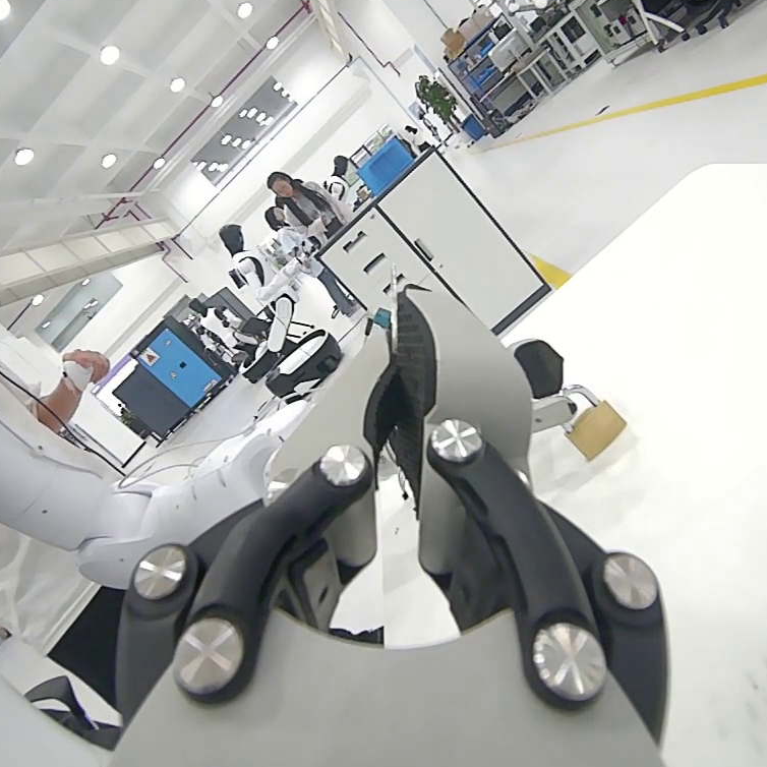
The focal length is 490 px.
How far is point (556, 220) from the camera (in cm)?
308.6
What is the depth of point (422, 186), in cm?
214.8
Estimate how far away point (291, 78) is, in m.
6.099
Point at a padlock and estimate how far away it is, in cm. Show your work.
Position in the image: (599, 423)
Edges: (568, 434), (605, 401)
Apparent size = sqrt((605 - 568)^2 + (434 - 401)^2) = 50 px
Real size: about 4.1 cm
Distance = focal length * real size / apparent size = 490 * 4.1 / 50 = 40.2 cm
